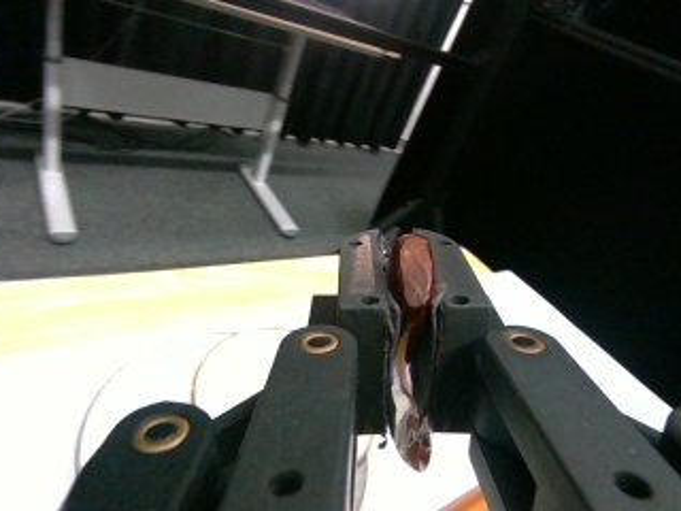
**From the camera's point of view, which is nearer: point (x=292, y=56) or point (x=207, y=175)? Tell me briefly.**
Closer: point (x=292, y=56)

**At what distance from the camera does point (x=141, y=245) appear? Tell me briefly.**
That's 1.45 m.

**Compare point (x=505, y=113) with point (x=237, y=173): which one is closer to the camera? Tell me briefly.**
Going with point (x=505, y=113).

**Need the farther of point (x=81, y=345) and point (x=239, y=160) from the camera. Tell me briefly.**
Point (x=239, y=160) is further.

